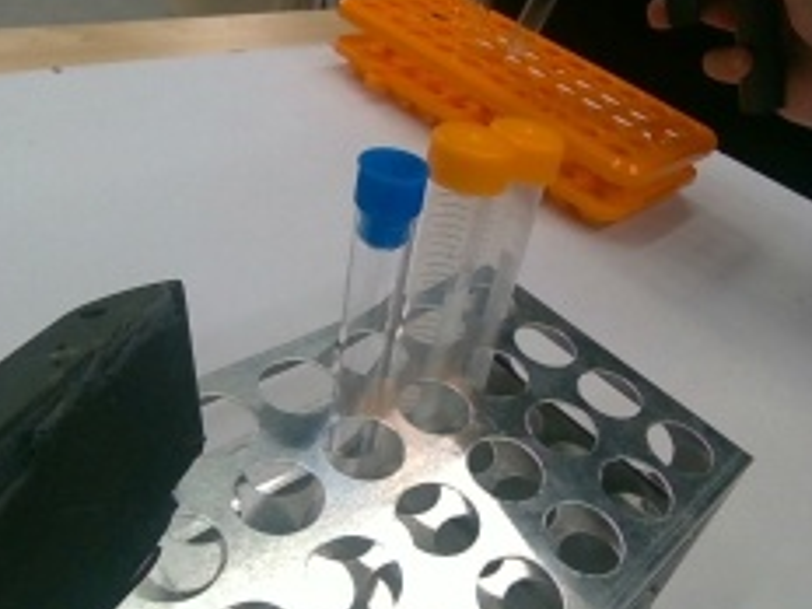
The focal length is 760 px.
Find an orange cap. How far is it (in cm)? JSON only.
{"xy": [470, 155], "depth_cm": 17.9}
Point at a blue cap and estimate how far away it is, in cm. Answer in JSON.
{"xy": [390, 166], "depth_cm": 16.8}
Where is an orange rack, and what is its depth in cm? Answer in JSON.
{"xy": [435, 54], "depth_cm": 46.8}
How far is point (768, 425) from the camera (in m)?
0.34
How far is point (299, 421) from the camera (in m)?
0.17
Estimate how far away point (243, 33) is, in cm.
58.6
